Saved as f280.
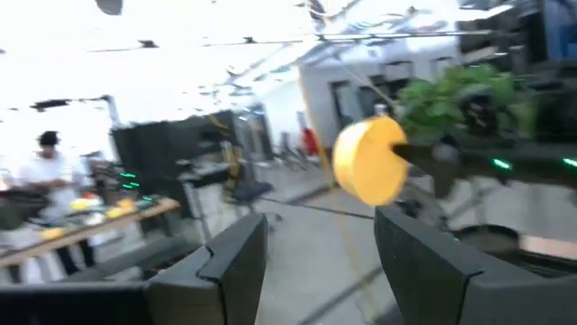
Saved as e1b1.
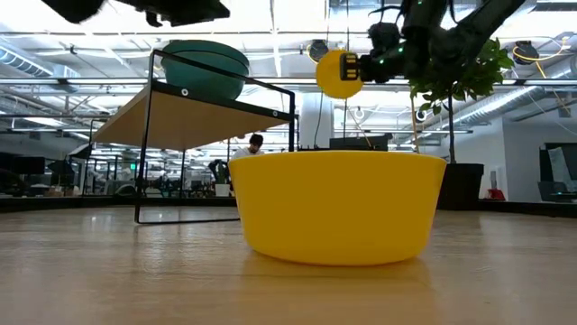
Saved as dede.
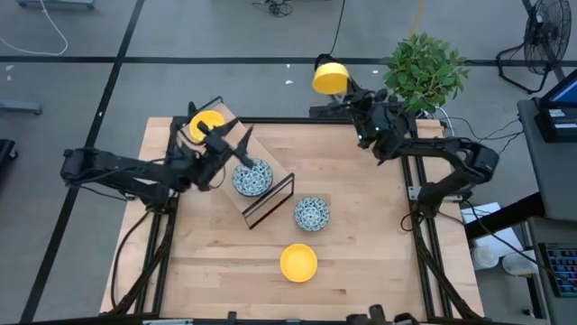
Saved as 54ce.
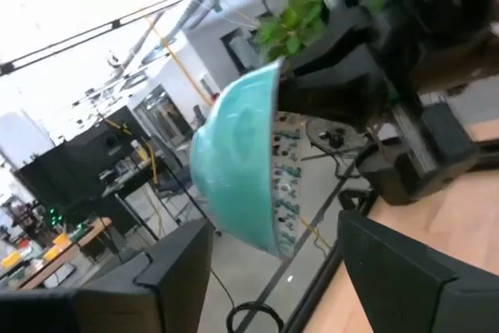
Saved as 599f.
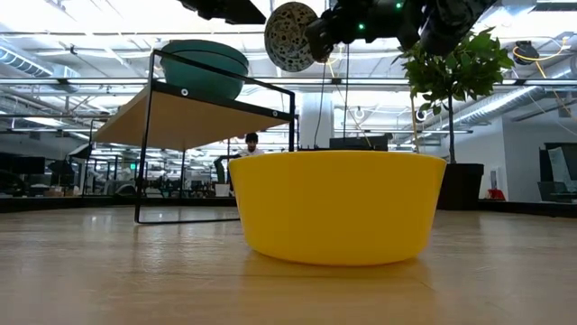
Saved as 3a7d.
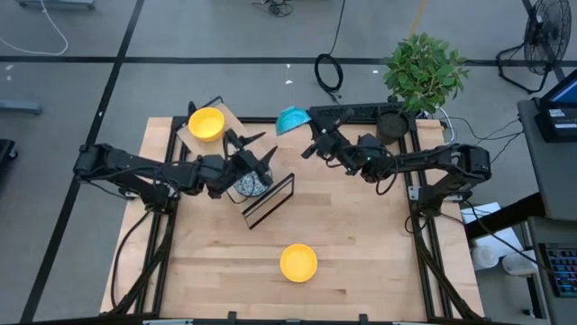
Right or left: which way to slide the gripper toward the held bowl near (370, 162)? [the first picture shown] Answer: Right
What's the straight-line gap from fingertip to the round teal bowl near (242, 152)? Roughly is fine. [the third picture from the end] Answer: 4 centimetres
